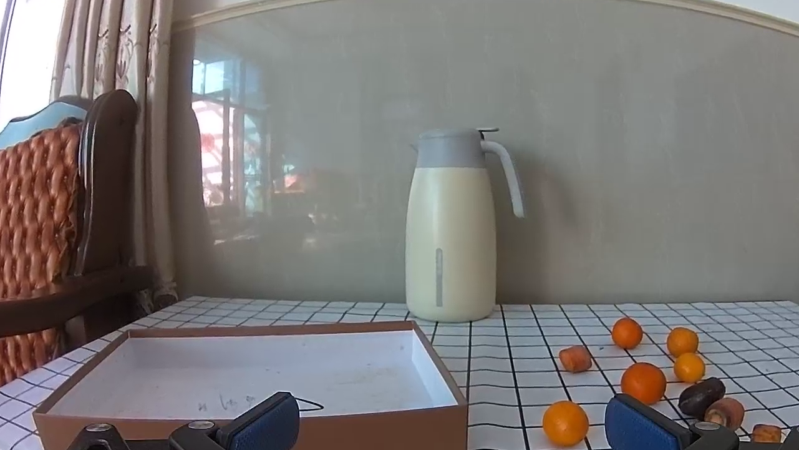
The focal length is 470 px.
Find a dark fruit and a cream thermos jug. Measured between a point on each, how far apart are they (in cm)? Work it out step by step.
Dark fruit: at (702, 395), depth ≈ 34.9 cm
Cream thermos jug: at (452, 212), depth ≈ 64.0 cm
Gap across the image ≈ 28.6 cm
Depth gap = 64.0 − 34.9 = 29.1 cm
Straight-line distance = √(gap across the image² + depth gap²) = √(28.6² + 29.1²) = 40.8 cm
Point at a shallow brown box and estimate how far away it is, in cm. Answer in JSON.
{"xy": [393, 426], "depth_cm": 29.8}
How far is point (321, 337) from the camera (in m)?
0.488
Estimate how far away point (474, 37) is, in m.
0.726
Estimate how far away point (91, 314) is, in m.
0.600
